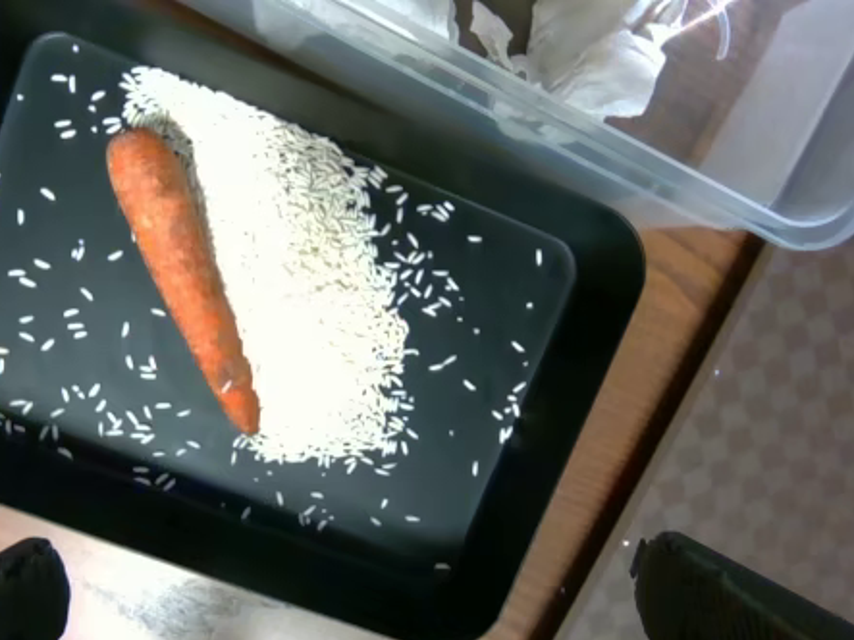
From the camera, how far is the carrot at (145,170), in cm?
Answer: It's 23.5 centimeters away.
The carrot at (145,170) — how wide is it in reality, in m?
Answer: Approximately 0.024 meters.
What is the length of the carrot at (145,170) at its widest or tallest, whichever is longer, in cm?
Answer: Around 12.5 centimeters long.
